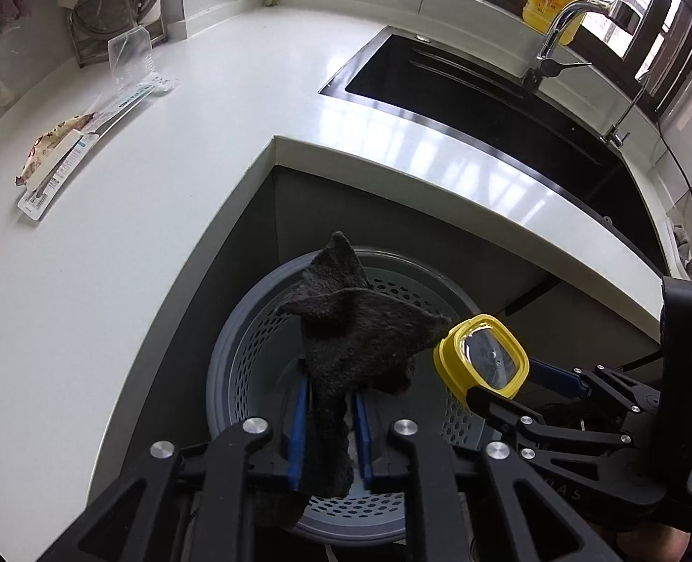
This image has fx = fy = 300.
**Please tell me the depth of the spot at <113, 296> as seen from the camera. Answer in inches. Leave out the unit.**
6

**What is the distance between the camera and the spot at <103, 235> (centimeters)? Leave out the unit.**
18

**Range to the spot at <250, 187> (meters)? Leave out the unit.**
0.24

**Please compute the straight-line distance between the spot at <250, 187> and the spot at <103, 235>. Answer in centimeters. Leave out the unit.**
13

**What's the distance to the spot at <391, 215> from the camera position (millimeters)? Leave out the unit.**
320

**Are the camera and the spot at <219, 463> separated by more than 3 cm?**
yes

